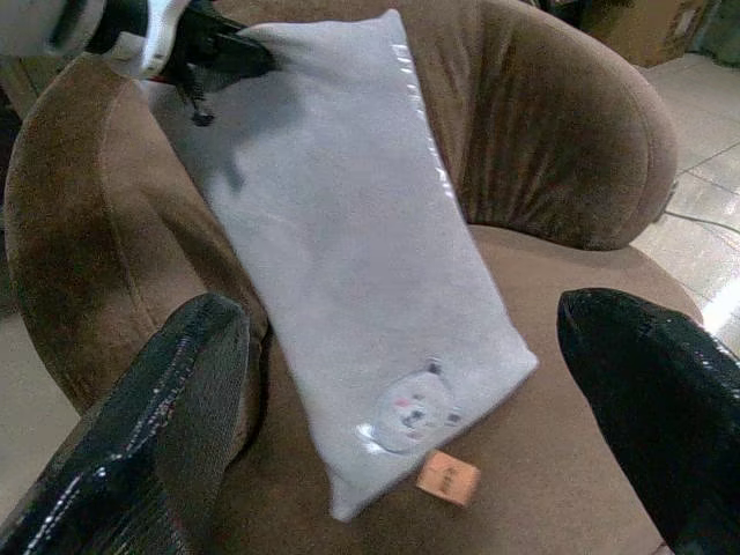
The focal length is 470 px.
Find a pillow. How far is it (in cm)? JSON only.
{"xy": [357, 265], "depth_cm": 44.9}
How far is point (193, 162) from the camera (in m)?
0.404
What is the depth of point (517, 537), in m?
0.417
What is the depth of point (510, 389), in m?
0.502
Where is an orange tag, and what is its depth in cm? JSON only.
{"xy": [450, 478], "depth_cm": 45.0}
